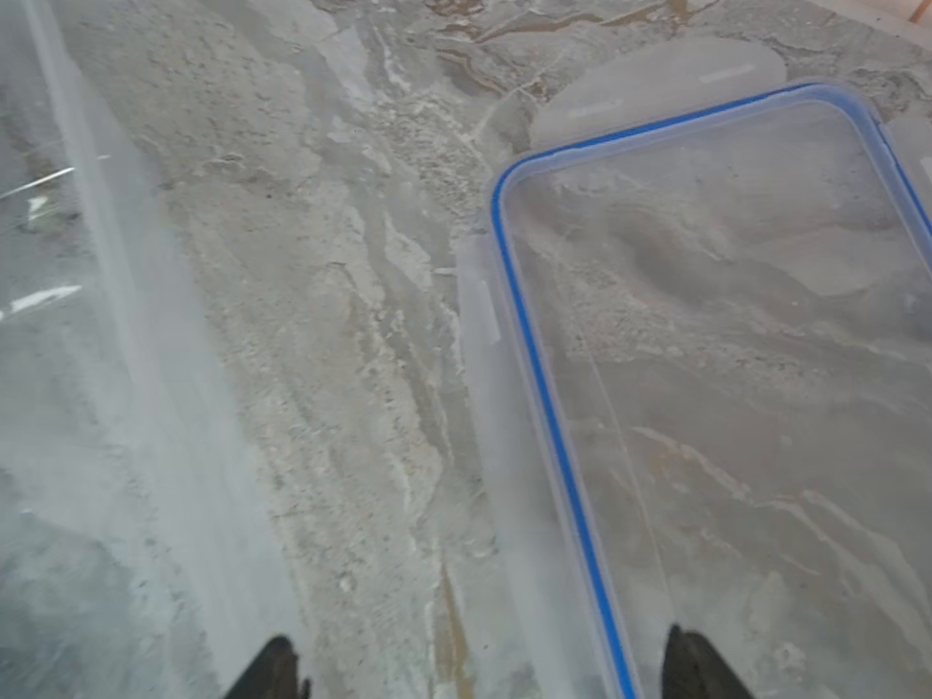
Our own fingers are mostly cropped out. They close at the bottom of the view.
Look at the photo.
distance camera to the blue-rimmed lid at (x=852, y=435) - 8.5 inches
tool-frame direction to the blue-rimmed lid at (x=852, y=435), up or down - Down
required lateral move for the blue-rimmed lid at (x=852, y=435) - Right
